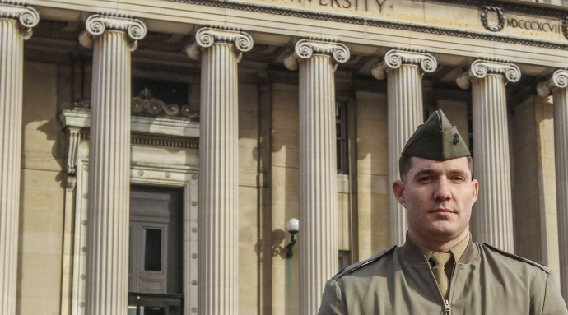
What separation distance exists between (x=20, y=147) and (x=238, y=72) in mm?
5605

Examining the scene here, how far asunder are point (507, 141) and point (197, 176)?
7.26 m

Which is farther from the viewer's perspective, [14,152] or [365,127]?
[365,127]

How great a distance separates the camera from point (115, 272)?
911 inches

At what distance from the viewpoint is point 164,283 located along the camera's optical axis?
87.9ft

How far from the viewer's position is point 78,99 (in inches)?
1044

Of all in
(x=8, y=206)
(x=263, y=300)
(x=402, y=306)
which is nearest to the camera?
(x=402, y=306)

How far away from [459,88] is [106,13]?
32.7ft

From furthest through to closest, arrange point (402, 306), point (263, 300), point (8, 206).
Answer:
1. point (263, 300)
2. point (8, 206)
3. point (402, 306)

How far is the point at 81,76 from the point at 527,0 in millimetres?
10668

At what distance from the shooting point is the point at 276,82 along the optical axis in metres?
28.3

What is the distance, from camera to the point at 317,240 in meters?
24.9

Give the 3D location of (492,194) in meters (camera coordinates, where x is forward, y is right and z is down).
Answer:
(26.43, 4.72, 0.84)

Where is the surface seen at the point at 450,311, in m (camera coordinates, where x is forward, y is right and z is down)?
(3.91, 0.56, 0.51)

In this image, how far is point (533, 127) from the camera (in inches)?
1151

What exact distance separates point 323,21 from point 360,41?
37.7 inches

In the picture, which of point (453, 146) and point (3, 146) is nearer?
point (453, 146)

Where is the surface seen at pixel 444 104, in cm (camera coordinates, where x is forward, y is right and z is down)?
(2977, 409, -136)

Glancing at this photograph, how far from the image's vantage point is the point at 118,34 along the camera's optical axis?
2450 cm

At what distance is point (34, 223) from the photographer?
2555cm

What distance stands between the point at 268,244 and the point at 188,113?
3607 mm

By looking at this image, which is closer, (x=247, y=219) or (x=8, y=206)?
(x=8, y=206)

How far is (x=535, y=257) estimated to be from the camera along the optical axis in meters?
28.9
